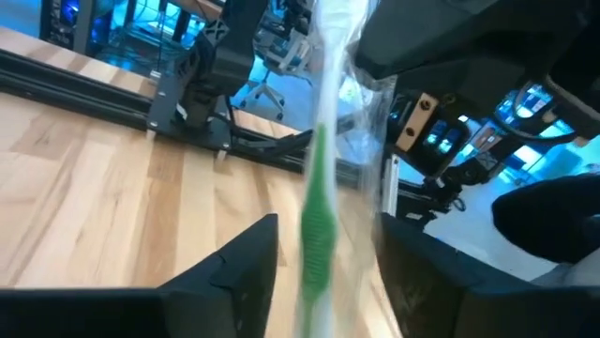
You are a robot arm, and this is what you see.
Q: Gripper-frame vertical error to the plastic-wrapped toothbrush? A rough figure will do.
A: That's 7 cm up, gripper frame.
